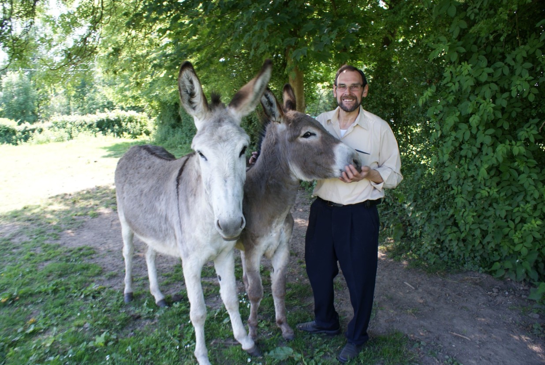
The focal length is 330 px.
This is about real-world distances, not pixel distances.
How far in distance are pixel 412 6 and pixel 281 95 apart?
4.02m

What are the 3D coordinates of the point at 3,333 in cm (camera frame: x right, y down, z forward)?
(-293, 165, 360)

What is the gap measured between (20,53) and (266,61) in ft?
19.3

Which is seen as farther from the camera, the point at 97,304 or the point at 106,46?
the point at 106,46

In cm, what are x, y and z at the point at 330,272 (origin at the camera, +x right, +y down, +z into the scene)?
(58, 90, 332)

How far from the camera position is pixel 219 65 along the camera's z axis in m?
5.51

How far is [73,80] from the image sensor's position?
7.09 m

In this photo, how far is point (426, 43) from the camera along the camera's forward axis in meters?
4.10

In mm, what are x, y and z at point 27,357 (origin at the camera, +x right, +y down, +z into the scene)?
(-2384, 1697, 3209)

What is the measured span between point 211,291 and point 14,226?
552 cm

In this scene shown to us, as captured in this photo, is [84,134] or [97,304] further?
[84,134]

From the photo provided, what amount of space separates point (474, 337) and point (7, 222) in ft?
29.6

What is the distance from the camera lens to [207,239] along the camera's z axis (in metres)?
2.83

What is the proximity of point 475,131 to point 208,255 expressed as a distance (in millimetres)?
3301

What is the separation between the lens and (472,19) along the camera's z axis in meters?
3.77

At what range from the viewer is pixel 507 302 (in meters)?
4.18

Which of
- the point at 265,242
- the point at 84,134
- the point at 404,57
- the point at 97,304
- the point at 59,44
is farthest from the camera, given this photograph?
the point at 84,134

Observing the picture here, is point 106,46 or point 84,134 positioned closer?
point 106,46

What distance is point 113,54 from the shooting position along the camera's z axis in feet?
22.4

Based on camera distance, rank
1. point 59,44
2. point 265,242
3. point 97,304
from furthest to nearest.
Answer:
point 59,44 → point 97,304 → point 265,242

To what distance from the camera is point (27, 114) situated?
108 ft

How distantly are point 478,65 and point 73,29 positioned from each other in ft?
24.0

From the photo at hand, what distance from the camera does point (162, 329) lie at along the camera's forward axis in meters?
3.64
